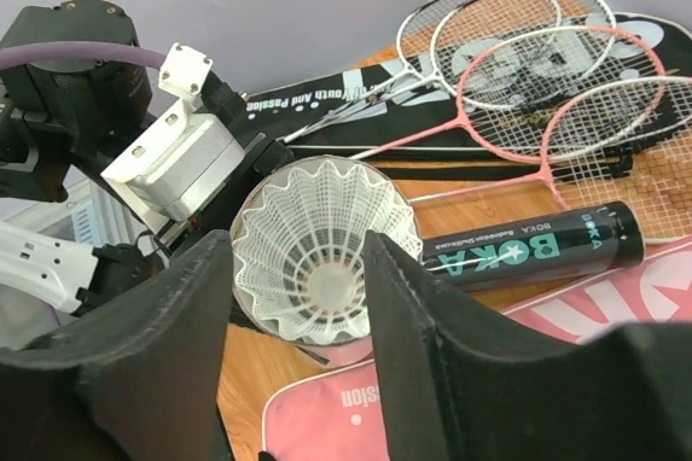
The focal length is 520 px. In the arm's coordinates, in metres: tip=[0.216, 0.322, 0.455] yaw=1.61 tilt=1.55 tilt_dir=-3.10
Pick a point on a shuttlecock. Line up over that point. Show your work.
Shuttlecock: at (327, 199)
Going straight down, the gripper lands at: (312, 295)
Offset right in the image ≈ 0.008 m
Offset up in the image ≈ 0.033 m
Image right, in the arm's axes = (cos(yaw), sin(yaw)) = (cos(1.61), sin(1.61)) = (-0.039, 0.999)
Image up, in the arm's axes = (-sin(yaw), cos(yaw)) = (-0.999, -0.039)
Move = offset right × image right + offset up × image up = 0.008 × (-0.039, 0.999) + 0.033 × (-0.999, -0.039) = (-0.033, 0.007) m
Goal = tip + move = (0.216, 0.322) + (-0.033, 0.007) = (0.183, 0.329) m
Length of the move = √((-0.033)² + 0.007²) = 0.034 m
Lined up to begin with (within 0.02 m)? 0.034 ≥ 0.02, so no
